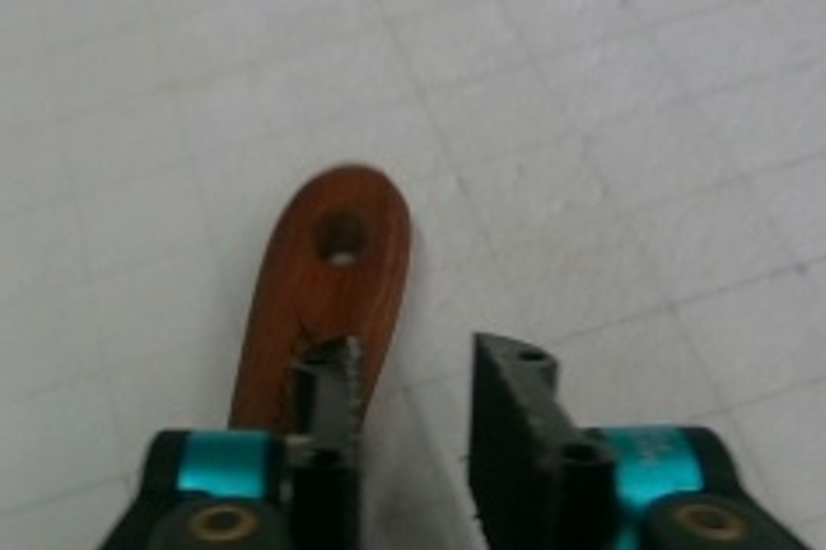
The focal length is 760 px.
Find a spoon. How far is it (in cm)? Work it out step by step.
Location: (327, 296)
Endpoints: (255, 284), (398, 320)
Apparent size = sqrt((398 - 255)^2 + (320 - 284)^2) = 147 px
True size ≈ 2.3 cm
Depth = focal length * true size / apparent size = 760 * 2.3 / 147 = 11.9 cm
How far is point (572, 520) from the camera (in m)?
0.069
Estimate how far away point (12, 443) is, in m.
0.128
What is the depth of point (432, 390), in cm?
12.6
